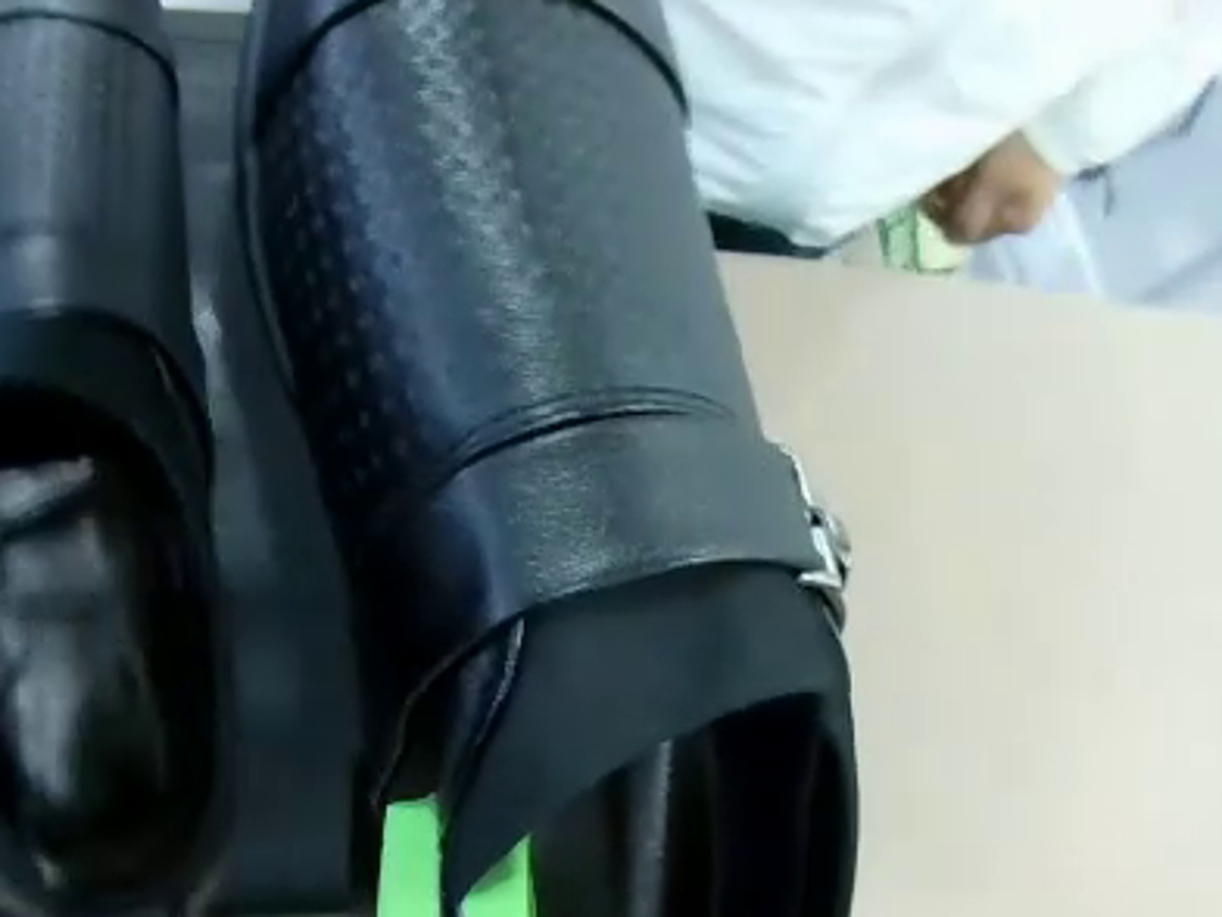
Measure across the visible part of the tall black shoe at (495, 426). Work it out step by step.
Real size: about 5.7 cm
Endpoints: (318, 467), (743, 370)
Size in pixels = sqrt((743 - 318)^2 + (467 - 370)^2) = 436 px
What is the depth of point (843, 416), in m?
0.456
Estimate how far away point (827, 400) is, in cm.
45.5
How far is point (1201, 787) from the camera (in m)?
0.472
